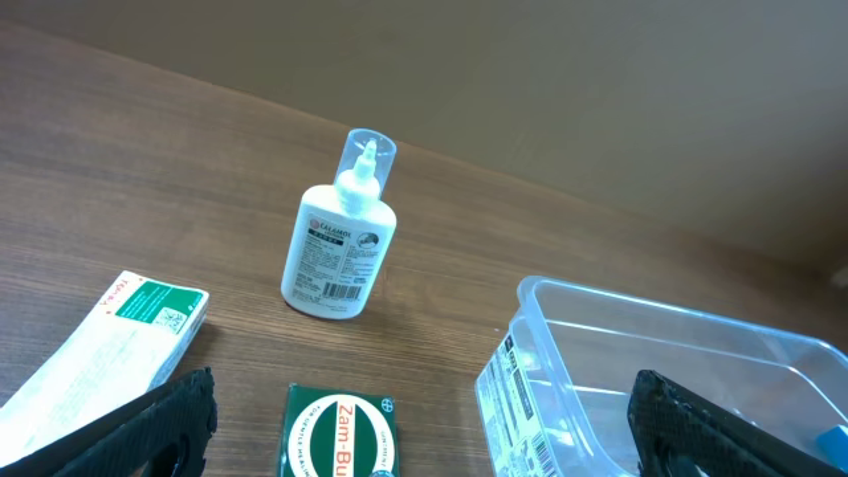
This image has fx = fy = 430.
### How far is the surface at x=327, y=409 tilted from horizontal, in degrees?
approx. 4°

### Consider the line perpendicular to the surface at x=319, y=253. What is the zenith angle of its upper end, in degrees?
approx. 89°

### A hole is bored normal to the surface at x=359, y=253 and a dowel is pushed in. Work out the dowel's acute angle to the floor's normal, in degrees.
approx. 88°

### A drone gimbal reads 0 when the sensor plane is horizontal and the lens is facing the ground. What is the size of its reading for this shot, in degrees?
approx. 57°

